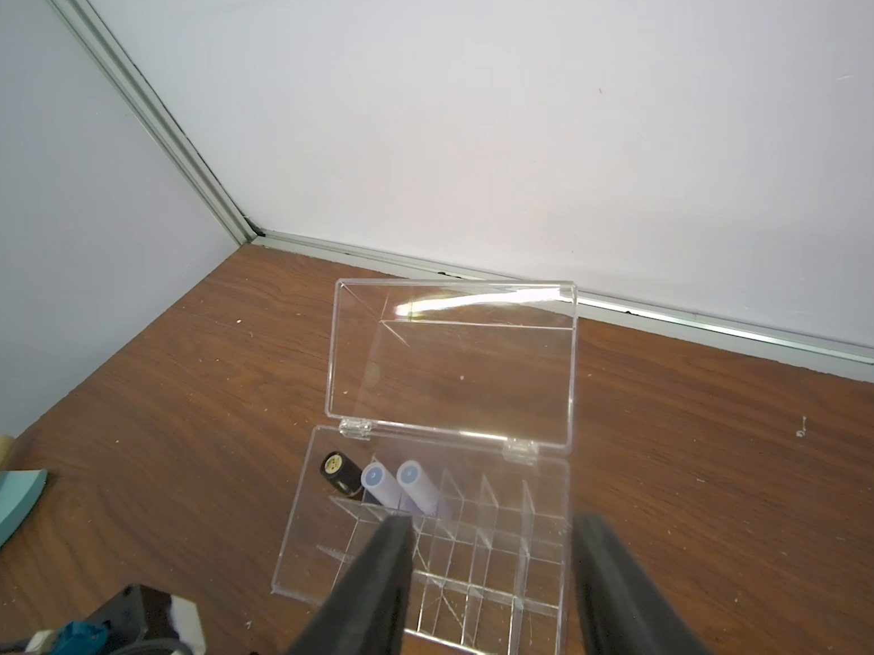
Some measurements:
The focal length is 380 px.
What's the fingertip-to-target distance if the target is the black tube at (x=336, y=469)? 21.5 centimeters
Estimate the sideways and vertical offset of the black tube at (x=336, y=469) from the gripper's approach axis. 10.3 centimeters left; 13.0 centimeters down
